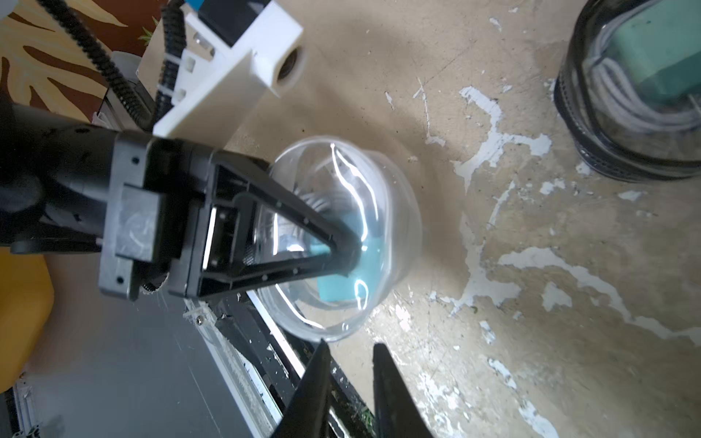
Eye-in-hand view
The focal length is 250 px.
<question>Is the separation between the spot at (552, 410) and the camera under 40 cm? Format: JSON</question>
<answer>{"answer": true}</answer>
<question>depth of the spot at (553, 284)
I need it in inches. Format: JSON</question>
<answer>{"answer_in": 6.1}</answer>
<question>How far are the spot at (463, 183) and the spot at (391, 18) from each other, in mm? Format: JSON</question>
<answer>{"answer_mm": 154}</answer>
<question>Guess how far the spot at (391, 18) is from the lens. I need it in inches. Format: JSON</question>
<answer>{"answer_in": 8.6}</answer>
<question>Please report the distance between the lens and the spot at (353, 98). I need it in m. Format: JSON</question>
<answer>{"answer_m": 0.228}</answer>
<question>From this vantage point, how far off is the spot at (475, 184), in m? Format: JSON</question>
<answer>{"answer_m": 0.179}</answer>
